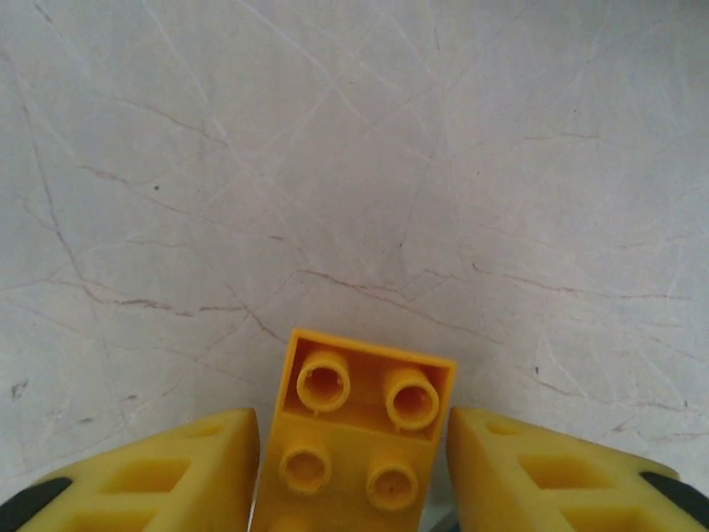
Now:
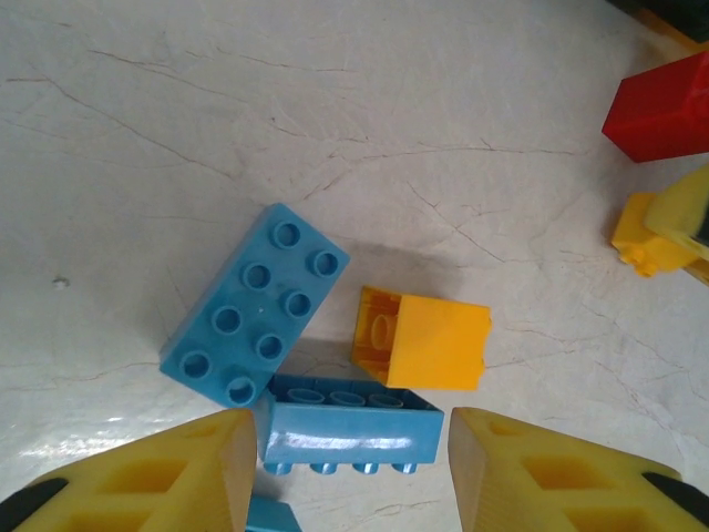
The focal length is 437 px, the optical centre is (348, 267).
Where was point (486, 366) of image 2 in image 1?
out of view
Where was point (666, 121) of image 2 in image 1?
out of view
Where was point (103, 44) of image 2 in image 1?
[319, 262]
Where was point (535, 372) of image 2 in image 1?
out of view
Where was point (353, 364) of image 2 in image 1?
out of view
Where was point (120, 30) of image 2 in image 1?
[344, 242]
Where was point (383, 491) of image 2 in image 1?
out of view
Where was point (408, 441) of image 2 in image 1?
out of view
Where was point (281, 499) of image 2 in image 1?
out of view
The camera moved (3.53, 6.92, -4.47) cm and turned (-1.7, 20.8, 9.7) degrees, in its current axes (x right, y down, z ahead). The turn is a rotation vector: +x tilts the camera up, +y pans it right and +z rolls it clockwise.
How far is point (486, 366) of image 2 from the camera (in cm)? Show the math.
Match in image 1: out of view, so can't triangulate
Depth ≈ 20.1 cm
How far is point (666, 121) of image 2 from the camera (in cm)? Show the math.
Match in image 1: out of view, so can't triangulate
Depth ≈ 19.3 cm
